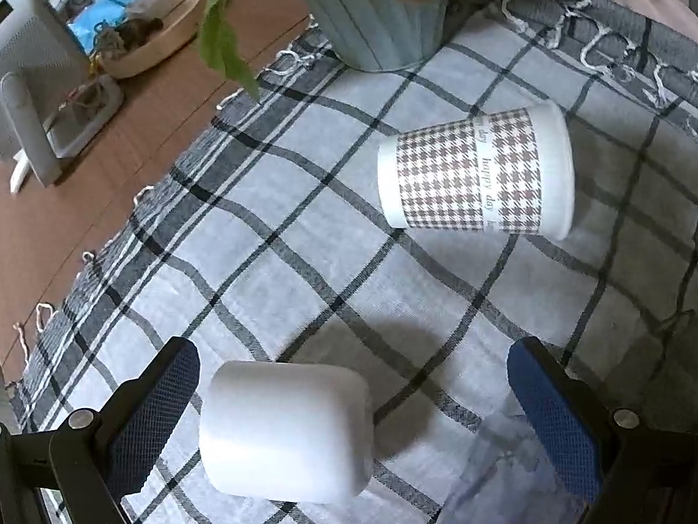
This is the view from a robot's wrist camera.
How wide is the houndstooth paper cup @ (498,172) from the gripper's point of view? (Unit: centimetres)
about 5.5 centimetres
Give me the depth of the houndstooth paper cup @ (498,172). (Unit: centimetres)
about 15.9 centimetres
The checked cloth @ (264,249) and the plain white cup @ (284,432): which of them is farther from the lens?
the checked cloth
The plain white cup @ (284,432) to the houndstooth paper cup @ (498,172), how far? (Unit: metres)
about 0.141 metres
